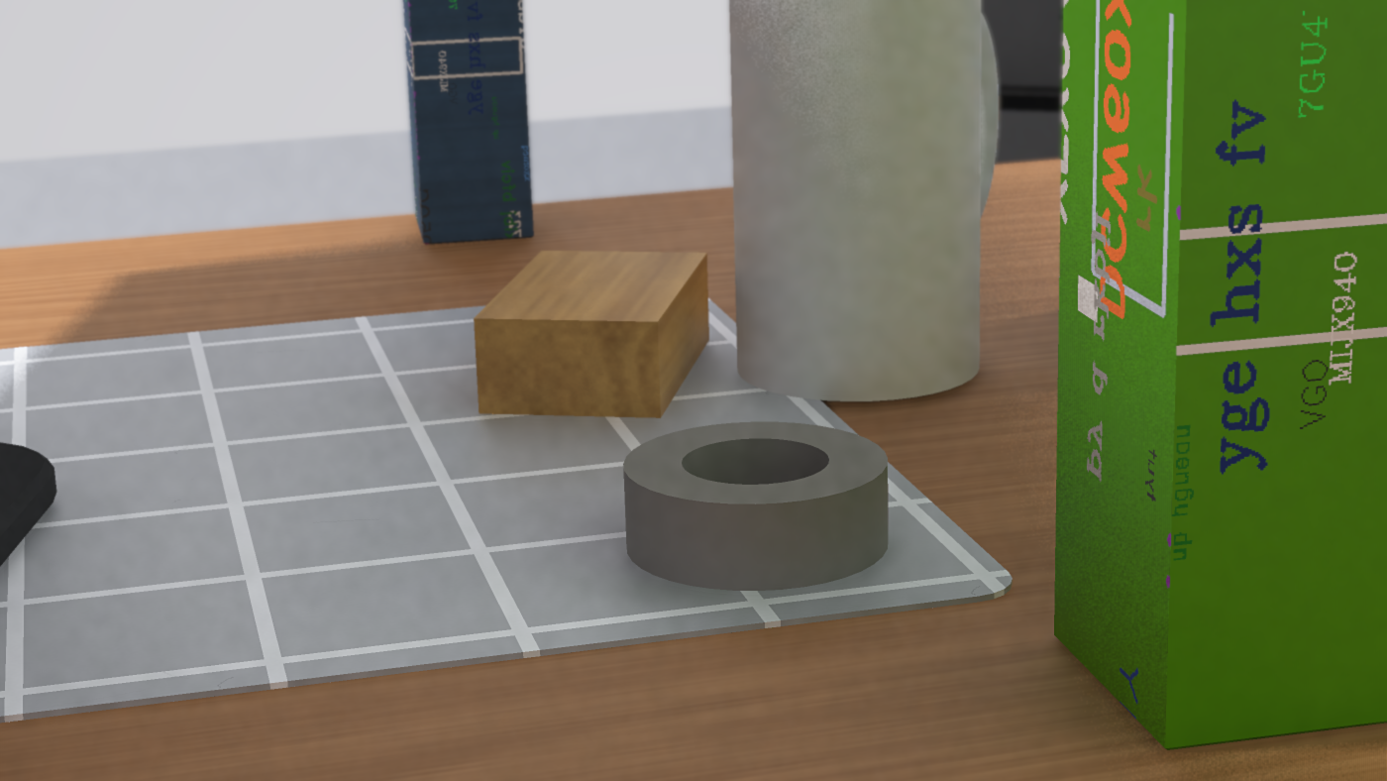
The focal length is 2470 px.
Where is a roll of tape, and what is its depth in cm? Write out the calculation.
Pixel: (756, 519)
Edges: (625, 508), (886, 504)
Size in the image = √((886 - 625)² + (508 - 504)²) = 261 px
True size ≈ 5.6 cm
Distance = focal length × true size / size in the image = 2470 × 5.6 / 261 = 53.0 cm
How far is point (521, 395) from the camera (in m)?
0.635
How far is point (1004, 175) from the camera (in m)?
0.918
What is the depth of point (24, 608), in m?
0.514
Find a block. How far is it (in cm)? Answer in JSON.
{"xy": [592, 334], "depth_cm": 62.7}
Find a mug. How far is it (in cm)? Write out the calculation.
Pixel: (860, 193)
Edges: (733, 200), (986, 200)
Size in the image = 986 - 733 = 253 px
True size ≈ 6.6 cm
Distance = focal length × true size / size in the image = 2470 × 6.6 / 253 = 64.4 cm
